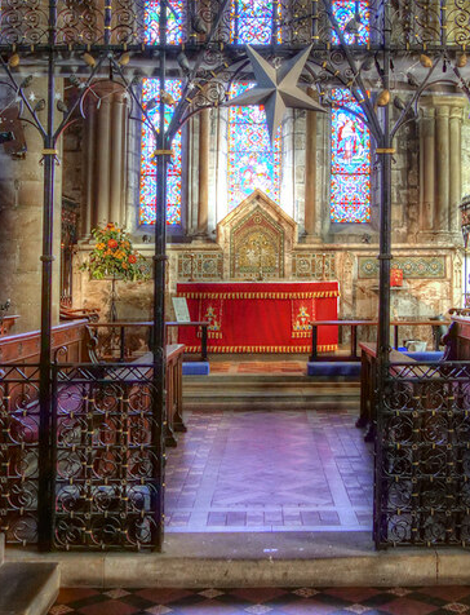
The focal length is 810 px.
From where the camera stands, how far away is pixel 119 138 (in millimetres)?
13910

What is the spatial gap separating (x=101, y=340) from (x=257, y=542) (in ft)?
25.0

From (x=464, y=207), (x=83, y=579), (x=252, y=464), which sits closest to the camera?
(x=83, y=579)

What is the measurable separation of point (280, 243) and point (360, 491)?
8.56 m

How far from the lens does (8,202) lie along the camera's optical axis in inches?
325

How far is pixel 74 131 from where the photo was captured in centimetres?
1415

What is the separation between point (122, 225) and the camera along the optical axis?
13653 millimetres

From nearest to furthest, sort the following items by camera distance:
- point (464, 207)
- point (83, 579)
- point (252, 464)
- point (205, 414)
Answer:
point (83, 579) < point (252, 464) < point (205, 414) < point (464, 207)

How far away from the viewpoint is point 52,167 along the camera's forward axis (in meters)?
4.38

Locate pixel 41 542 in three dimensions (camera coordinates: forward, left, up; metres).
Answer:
(4.33, 1.04, -1.26)

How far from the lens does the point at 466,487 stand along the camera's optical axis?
5.70m

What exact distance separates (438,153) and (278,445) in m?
8.43

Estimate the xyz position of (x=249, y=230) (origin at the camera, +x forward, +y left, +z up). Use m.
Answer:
(13.95, -0.25, 1.34)

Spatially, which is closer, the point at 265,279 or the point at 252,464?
the point at 252,464

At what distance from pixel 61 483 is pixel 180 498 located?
1383 millimetres

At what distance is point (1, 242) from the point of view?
8.31m

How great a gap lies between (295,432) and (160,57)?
14.6 ft

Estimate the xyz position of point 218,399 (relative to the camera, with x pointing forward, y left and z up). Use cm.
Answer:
(935, 19, -107)

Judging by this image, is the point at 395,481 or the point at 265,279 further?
the point at 265,279

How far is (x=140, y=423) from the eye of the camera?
446 centimetres

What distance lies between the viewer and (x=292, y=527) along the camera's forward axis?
490 cm

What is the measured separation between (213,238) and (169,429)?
7078 mm

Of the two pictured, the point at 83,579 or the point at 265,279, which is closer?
the point at 83,579
